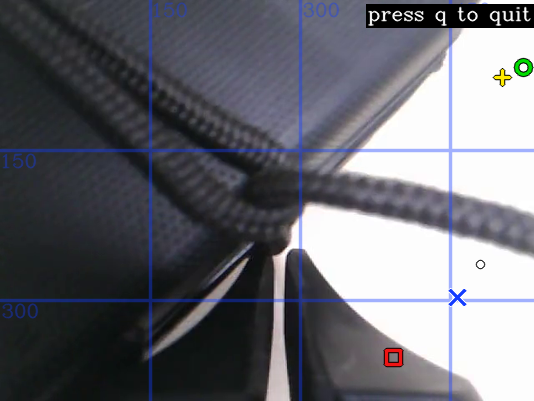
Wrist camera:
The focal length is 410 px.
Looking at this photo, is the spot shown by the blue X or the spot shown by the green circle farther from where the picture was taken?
spot shown by the green circle

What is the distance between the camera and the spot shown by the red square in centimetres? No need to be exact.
6

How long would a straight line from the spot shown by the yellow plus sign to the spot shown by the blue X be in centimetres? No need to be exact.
9

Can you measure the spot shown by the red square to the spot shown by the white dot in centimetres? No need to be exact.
11

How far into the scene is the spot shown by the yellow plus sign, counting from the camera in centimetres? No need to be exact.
17

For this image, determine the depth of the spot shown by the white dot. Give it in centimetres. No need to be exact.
15

